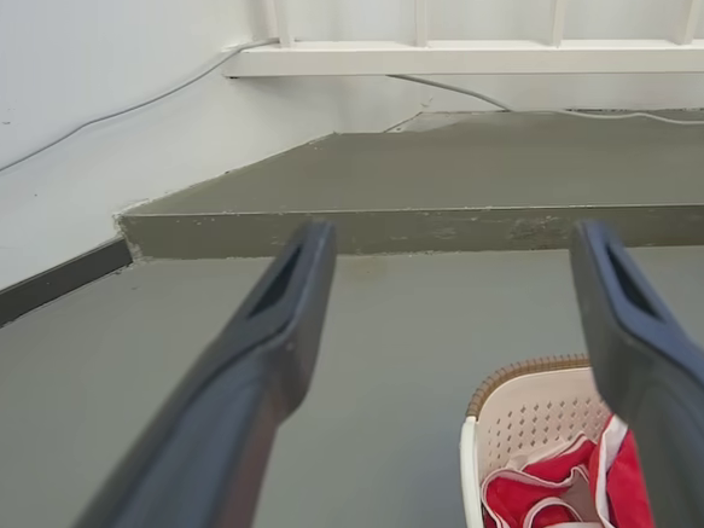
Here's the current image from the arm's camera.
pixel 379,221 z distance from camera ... 834 millimeters
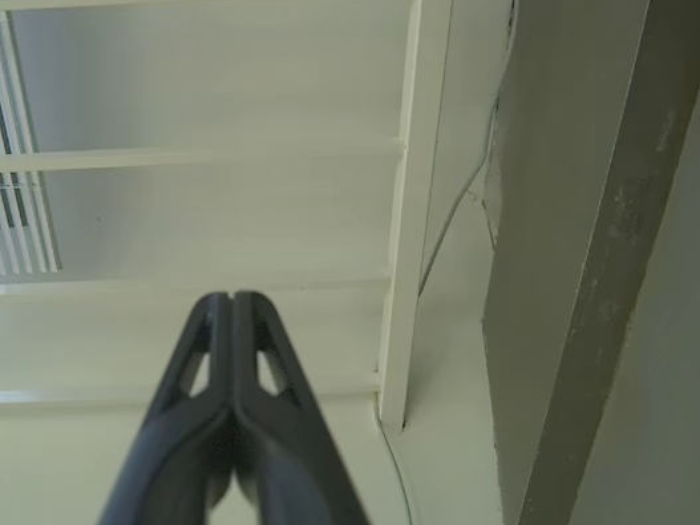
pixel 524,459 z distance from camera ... 1012 millimeters
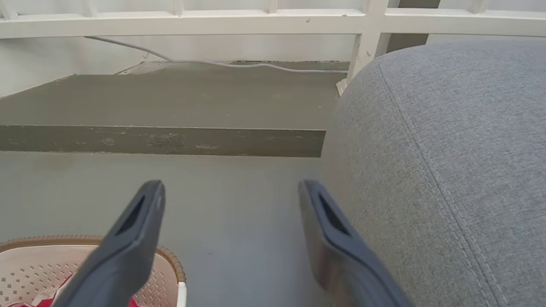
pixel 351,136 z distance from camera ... 371 millimeters
